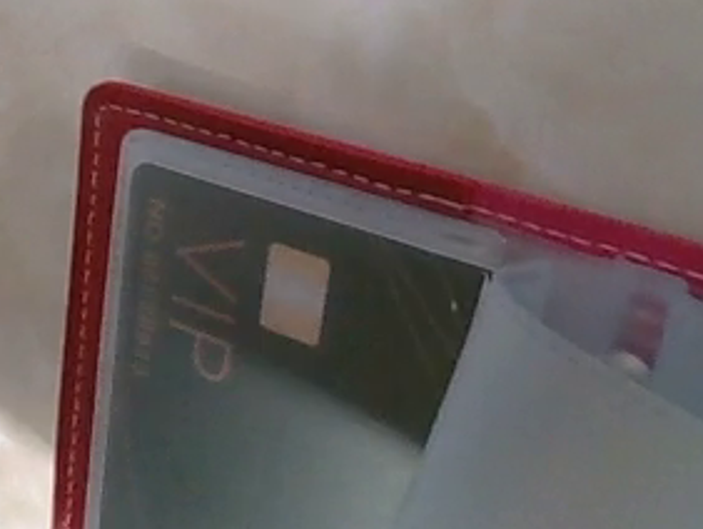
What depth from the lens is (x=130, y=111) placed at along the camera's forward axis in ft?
0.441

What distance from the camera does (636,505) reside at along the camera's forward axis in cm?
10.1

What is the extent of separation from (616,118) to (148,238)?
6.1cm

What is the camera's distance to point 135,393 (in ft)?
0.444

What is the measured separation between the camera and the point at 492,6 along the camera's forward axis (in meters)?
0.108

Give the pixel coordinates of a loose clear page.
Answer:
(614, 512)

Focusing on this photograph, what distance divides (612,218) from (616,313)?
0.010 meters

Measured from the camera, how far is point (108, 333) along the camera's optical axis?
136 millimetres

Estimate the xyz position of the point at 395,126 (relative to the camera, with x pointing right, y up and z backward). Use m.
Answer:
(0.005, 0.016, -0.117)

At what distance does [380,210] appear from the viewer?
0.112 metres

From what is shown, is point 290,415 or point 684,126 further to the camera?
point 290,415

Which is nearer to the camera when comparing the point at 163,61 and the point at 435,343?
the point at 435,343

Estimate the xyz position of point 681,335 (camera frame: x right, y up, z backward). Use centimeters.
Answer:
(3.2, -0.7, -9.8)

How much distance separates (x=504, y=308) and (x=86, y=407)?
0.239ft

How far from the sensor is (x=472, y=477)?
109 millimetres

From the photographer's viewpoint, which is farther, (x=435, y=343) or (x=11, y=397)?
(x=11, y=397)

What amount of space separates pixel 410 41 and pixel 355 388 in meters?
0.041

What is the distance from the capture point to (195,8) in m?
0.130
